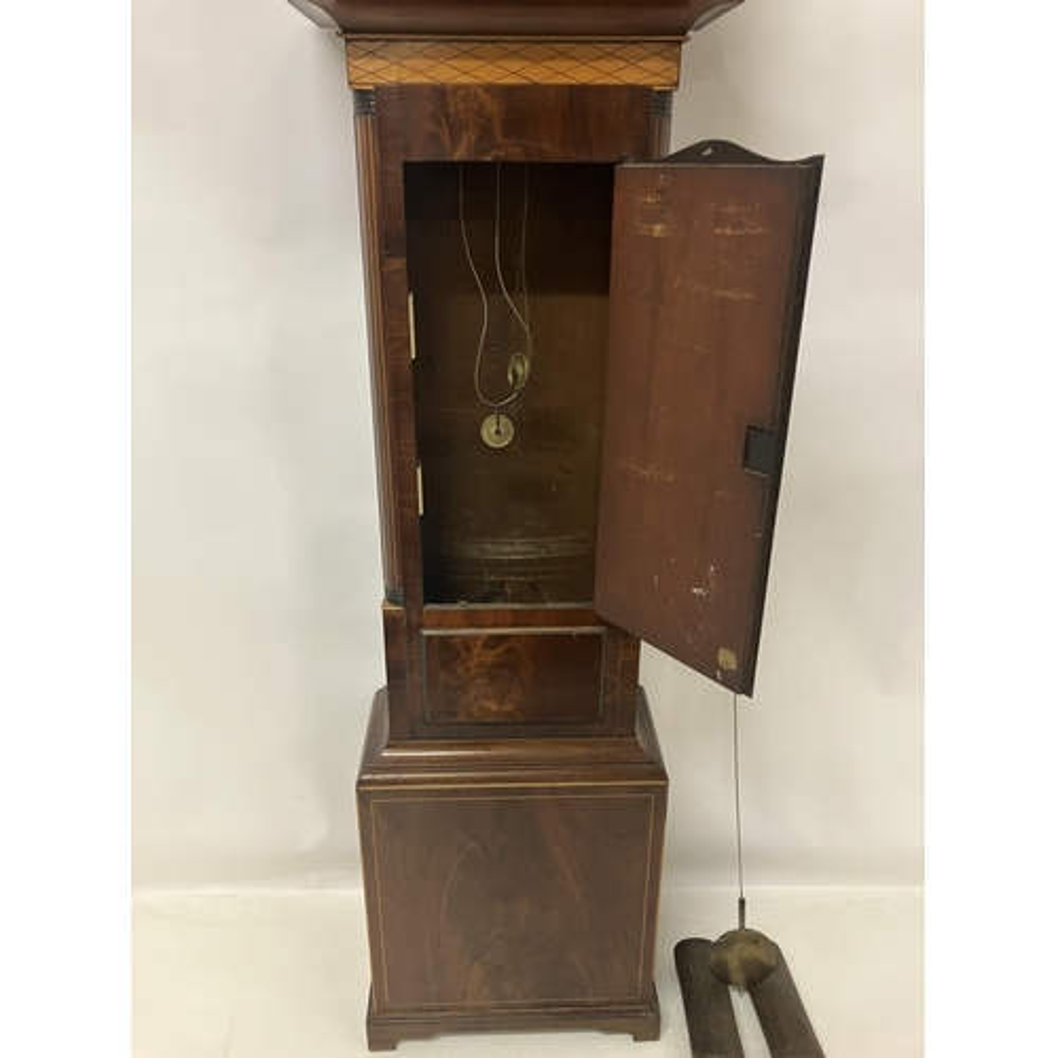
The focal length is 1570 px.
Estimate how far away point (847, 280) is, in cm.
216.6
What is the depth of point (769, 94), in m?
2.095
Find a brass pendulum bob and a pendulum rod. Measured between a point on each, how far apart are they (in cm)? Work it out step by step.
Brass pendulum bob: pixel (743, 955), depth ≈ 217.7 cm
Pendulum rod: pixel (739, 809), depth ≈ 242.2 cm
Offset across the image ≈ 16.1 cm
Depth offset = 242.2 - 217.7 = 24.5 cm
Total distance = √(offset across the image² + depth offset²) = √(16.1² + 24.5²) = 29.3 cm
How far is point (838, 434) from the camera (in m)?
2.233
